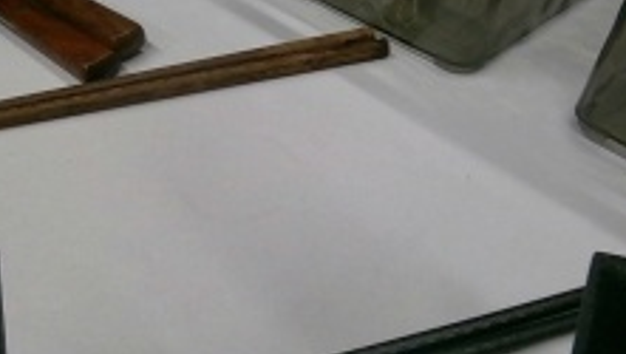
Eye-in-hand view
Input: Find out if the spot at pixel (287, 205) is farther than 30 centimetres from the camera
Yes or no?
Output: no
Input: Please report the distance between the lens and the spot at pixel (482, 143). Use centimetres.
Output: around 21.2 centimetres
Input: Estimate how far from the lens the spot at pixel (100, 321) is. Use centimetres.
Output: around 15.9 centimetres
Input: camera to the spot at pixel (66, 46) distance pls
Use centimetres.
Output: around 23.5 centimetres
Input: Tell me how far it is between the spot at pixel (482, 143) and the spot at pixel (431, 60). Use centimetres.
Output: around 4.7 centimetres
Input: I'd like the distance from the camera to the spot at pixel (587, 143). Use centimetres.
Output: around 21.2 centimetres
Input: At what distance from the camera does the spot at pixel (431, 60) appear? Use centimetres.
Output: around 24.3 centimetres
